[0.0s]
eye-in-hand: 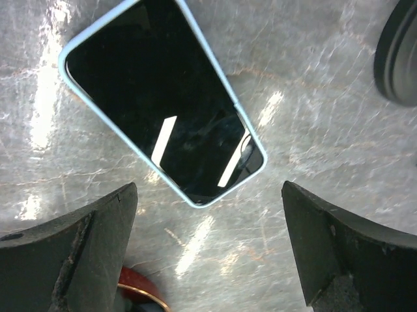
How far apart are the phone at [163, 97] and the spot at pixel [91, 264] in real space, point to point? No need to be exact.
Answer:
Around 10 centimeters.
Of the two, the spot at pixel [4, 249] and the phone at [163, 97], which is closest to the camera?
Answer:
The spot at pixel [4, 249].
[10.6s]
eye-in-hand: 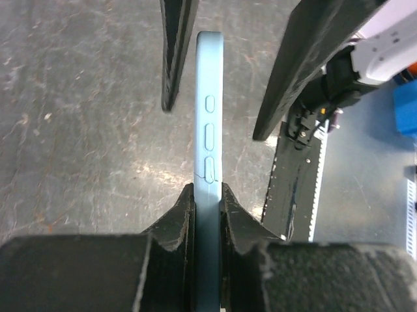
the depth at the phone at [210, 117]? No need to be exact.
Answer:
Around 11 centimeters.
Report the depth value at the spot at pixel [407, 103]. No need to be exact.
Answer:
Around 69 centimeters.
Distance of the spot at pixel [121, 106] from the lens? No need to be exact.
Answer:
Around 36 centimeters.
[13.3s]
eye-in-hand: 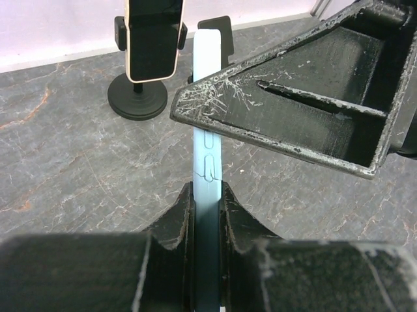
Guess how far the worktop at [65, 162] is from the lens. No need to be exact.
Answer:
Around 41 centimeters.
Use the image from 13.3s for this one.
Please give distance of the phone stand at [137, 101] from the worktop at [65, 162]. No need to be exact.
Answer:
Around 16 centimeters.
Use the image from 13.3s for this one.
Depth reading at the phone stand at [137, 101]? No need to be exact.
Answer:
Around 48 centimeters.
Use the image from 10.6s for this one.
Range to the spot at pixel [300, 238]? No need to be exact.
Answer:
Around 47 centimeters.
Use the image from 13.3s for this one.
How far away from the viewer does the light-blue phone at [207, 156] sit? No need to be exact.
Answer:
Around 11 centimeters.
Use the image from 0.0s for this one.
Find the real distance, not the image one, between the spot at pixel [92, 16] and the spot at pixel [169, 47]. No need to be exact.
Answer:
Around 4 centimeters.
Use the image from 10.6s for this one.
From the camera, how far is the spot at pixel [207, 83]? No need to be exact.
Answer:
Around 11 centimeters.
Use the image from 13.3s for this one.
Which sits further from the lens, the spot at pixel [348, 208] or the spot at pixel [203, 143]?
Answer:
The spot at pixel [348, 208].
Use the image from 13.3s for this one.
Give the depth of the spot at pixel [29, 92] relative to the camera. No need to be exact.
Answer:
Around 45 centimeters.
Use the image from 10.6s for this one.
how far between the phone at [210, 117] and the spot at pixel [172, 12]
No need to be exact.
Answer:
Around 4 centimeters.
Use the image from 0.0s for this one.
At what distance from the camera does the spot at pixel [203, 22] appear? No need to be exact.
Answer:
Around 15 centimeters.
